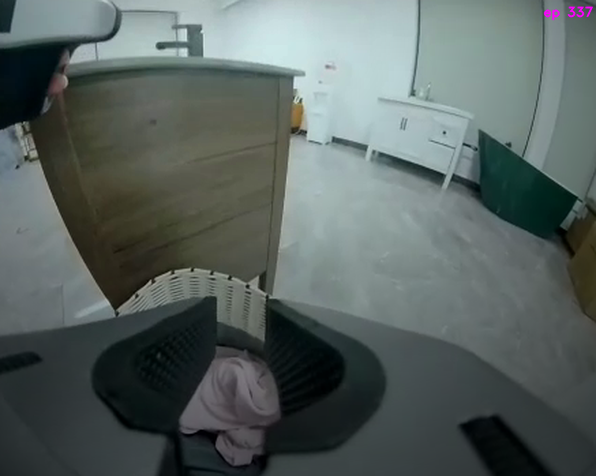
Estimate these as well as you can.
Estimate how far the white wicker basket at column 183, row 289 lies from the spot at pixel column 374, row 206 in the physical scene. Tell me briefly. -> Around 1.46m, point to point.
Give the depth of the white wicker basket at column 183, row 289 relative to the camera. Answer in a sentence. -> I'd estimate 0.36m.
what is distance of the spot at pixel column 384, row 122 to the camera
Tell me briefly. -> 2.10m from the camera.
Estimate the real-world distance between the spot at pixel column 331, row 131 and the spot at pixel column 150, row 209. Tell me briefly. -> Around 3.27m, point to point.
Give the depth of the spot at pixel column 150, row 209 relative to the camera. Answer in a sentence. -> I'd estimate 0.27m.
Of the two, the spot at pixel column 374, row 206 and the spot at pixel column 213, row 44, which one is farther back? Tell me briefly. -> The spot at pixel column 213, row 44, I'd say.
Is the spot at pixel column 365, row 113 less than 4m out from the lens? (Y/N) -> Y
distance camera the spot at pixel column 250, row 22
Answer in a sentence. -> Its depth is about 2.61m.
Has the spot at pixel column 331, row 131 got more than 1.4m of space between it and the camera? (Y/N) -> Y
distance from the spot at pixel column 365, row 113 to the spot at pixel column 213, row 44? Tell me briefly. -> 3.75m
